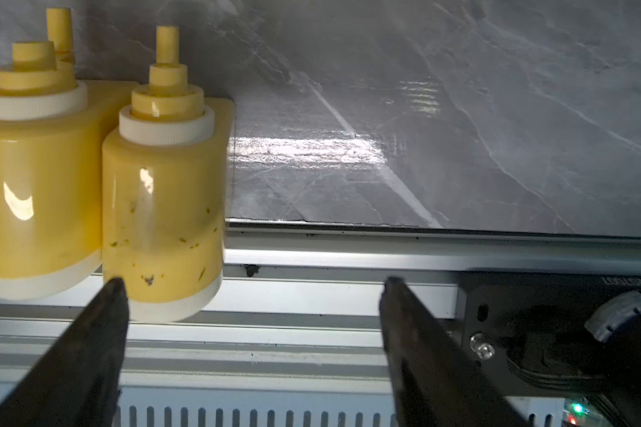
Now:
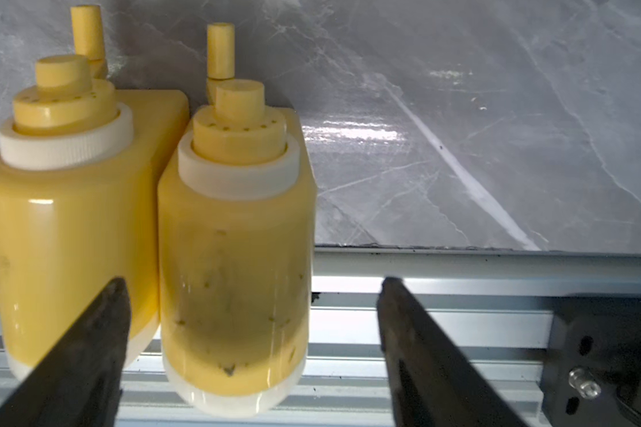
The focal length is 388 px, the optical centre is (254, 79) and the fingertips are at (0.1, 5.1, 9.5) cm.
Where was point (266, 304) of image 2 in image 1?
[179, 228]
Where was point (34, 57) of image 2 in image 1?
[12, 42]
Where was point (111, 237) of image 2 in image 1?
[64, 174]
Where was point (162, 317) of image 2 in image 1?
[103, 245]
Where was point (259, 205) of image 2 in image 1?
[175, 150]
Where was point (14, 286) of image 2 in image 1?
out of view
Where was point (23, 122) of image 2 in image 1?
[0, 86]
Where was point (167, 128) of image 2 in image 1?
[116, 103]
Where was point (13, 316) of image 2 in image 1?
out of view
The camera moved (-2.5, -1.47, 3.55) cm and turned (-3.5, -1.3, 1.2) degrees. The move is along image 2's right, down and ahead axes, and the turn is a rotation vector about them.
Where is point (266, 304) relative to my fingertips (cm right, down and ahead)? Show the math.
In image 1: (179, 228)
Lens distortion: small
With the camera's turn undone = (179, 228) rotated by (3.5, 1.3, -1.2) degrees = (192, 202)
Parallax in y = 202 - 304 = -102 px
Pixels from centre = 202 - 79 = 123 px
Depth = (focal length · move down - pixels from centre · move ahead) / parallax = (388 · (-1.47) - 123 · 3.55) / (-102) = (-570.36 - 436.65) / (-102) = -1007.01 / (-102) = 9.9 cm
Right of the camera ≈ 0.3 cm
Down from the camera ≈ 5.4 cm
Offset = (right, down, depth) - fingertips = (0.3, 5.4, 9.9) - (0.1, 5.1, 9.5) = (0.2, 0.3, 0.4) cm
Between the fingers? yes
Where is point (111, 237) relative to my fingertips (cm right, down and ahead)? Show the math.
In image 1: (64, 174)
Lens distortion: small
With the camera's turn undone = (64, 174) rotated by (3.5, 1.3, -1.2) degrees = (79, 152)
Parallax in y = 152 - 237 = -85 px
Pixels from centre = 152 - 79 = 73 px
Depth = (focal length · move down - pixels from centre · move ahead) / parallax = (388 · (-1.47) - 73 · 3.55) / (-85) = (-570.36 - 259.15) / (-85) = -829.51 / (-85) = 9.8 cm
Right of the camera ≈ -3.6 cm
Down from the camera ≈ 3.7 cm
Offset = (right, down, depth) - fingertips = (-3.6, 3.7, 9.8) - (0.1, 5.1, 9.5) = (-3.7, -1.4, 0.3) cm
Between the fingers? maybe
